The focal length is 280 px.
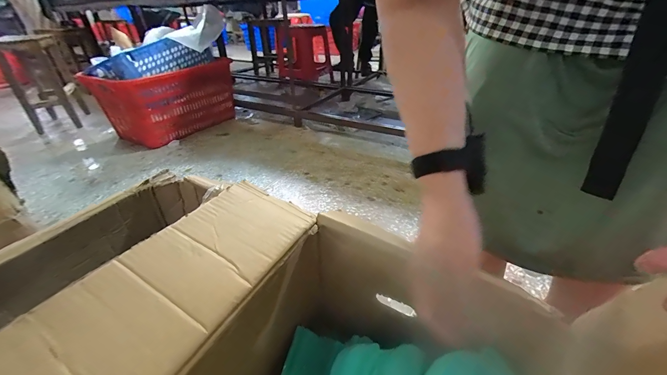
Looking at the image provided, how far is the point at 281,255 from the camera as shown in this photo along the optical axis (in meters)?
0.354

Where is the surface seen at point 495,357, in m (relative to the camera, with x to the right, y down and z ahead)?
(0.206, 0.216, 0.360)

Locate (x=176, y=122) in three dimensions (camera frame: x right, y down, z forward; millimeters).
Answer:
(-787, -324, 1419)

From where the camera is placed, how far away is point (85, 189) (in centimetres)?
112.4

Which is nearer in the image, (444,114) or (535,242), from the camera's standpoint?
(444,114)

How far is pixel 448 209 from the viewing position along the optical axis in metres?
0.283

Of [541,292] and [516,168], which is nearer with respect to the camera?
[516,168]

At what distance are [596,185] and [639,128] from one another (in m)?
0.072

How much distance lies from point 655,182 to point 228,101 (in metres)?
1.711

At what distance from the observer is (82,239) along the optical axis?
1.588ft

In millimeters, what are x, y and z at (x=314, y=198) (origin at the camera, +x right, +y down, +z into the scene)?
(-70, 41, 1022)

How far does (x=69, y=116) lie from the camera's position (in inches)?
68.98

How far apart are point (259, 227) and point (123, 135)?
4.891 ft

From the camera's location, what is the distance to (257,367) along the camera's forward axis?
0.458 m

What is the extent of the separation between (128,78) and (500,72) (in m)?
1.435

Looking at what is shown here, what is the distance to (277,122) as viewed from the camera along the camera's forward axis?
1643 mm

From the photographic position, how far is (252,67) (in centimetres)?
234.3

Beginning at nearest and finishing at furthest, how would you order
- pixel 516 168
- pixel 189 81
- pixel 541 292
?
pixel 516 168 < pixel 541 292 < pixel 189 81

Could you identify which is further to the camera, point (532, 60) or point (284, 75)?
point (284, 75)

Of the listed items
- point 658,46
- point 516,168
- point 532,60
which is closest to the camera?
point 658,46

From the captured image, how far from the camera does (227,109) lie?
65.19 inches

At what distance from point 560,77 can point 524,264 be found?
0.844 feet

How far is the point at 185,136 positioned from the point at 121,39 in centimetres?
77.4
